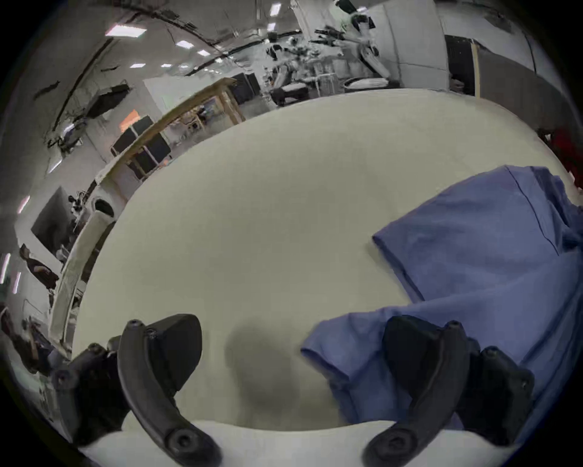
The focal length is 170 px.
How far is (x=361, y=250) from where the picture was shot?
11.5 centimetres

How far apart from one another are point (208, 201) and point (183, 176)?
8.95 inches

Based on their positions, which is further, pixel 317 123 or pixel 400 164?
pixel 317 123

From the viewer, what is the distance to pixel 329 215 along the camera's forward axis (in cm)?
14.4

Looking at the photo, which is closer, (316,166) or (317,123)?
(316,166)

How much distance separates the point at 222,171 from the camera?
283 mm

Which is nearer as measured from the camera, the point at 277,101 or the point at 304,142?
the point at 304,142

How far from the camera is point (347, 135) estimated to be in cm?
23.1

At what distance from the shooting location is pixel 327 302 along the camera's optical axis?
0.10 metres

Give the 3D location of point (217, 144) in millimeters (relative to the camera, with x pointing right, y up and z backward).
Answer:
(-226, 273, -449)

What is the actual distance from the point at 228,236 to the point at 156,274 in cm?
11.6

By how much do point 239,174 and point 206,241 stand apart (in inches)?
4.97

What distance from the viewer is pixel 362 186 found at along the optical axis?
15.3cm

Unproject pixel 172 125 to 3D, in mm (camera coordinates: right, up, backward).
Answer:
(-4100, 3710, -4205)

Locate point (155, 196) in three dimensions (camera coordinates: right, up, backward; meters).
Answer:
(-0.379, 0.104, -0.376)

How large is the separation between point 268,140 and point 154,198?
34.3 cm

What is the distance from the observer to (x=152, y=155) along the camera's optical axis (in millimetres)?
2492

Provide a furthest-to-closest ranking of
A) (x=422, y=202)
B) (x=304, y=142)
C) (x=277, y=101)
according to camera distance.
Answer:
(x=277, y=101), (x=304, y=142), (x=422, y=202)

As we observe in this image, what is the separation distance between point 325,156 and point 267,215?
113 millimetres

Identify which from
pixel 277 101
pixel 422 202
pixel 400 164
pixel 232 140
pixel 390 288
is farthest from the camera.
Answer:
pixel 277 101

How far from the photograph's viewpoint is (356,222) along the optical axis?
13.1 cm

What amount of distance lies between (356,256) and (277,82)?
141.14 inches

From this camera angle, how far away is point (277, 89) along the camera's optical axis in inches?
94.03
